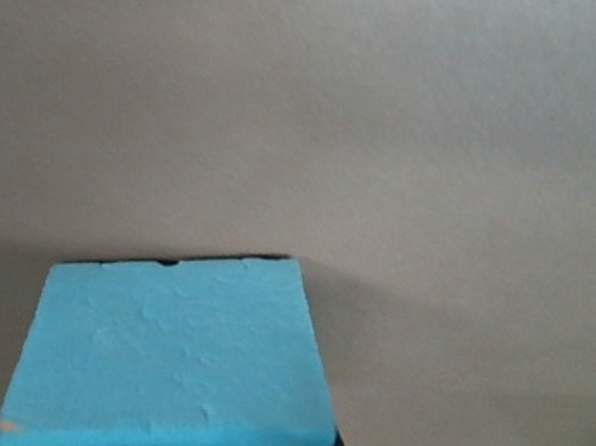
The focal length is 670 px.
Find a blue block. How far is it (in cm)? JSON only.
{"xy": [166, 429], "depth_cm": 11.8}
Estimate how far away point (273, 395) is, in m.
0.126
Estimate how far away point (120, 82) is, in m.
0.153
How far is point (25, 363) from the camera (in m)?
0.134
